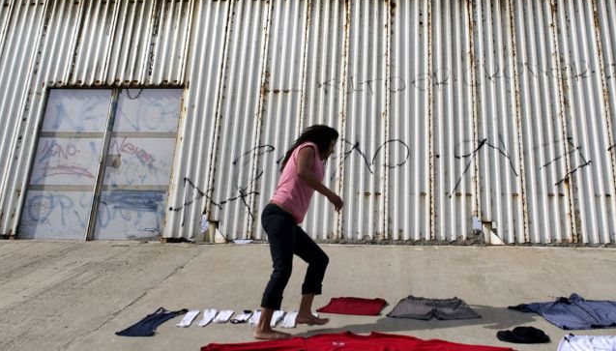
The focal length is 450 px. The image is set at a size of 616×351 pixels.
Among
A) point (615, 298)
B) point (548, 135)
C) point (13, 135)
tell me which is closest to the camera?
point (615, 298)

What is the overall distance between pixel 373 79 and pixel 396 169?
1.53m

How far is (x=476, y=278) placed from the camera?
4794mm

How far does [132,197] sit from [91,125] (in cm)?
151

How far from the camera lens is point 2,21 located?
27.9ft

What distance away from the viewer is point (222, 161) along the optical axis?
7.15 m

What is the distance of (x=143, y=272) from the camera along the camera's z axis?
210 inches

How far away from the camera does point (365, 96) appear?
7073 millimetres

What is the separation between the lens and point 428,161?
21.7ft

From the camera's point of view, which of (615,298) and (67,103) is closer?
(615,298)

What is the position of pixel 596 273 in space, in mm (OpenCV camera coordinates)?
(3222, 1084, 4795)

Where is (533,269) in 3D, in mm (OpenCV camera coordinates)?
(2637, 1087, 5068)

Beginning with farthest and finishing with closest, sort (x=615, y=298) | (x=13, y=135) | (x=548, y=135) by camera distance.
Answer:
(x=13, y=135), (x=548, y=135), (x=615, y=298)

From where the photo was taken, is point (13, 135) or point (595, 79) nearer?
point (595, 79)

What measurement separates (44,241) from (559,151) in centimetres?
778

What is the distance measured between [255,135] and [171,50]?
2.21 m

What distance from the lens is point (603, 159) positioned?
246 inches

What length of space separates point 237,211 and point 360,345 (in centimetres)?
416

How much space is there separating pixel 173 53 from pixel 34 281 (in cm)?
429

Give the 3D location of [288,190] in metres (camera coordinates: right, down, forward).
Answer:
(-0.13, 0.11, 3.54)

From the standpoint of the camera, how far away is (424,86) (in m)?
6.97

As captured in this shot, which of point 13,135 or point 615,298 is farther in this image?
point 13,135

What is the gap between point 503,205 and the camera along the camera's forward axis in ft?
20.7
